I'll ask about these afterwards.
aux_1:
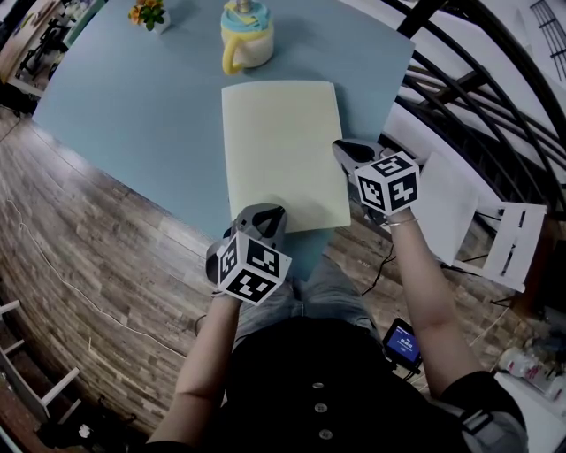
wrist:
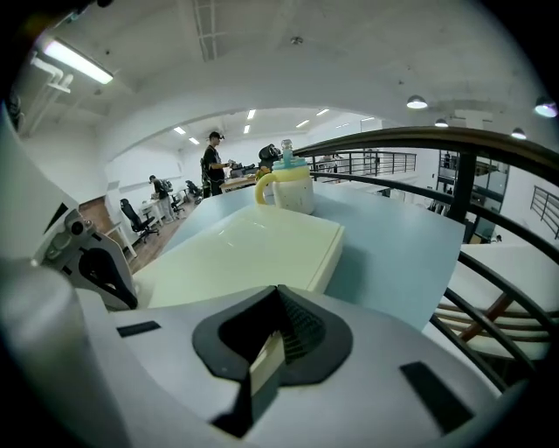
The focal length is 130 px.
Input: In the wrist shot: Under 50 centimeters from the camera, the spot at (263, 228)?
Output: Yes
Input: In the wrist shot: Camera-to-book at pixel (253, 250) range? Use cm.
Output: 17.3 centimeters
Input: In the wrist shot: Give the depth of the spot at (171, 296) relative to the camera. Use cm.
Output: 12.9 centimeters
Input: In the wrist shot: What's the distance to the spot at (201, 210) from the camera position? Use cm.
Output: 67.7 centimeters
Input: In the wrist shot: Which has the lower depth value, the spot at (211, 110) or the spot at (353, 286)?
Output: The spot at (353, 286)
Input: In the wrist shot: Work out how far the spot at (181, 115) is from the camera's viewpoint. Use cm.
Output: 176.4 centimeters
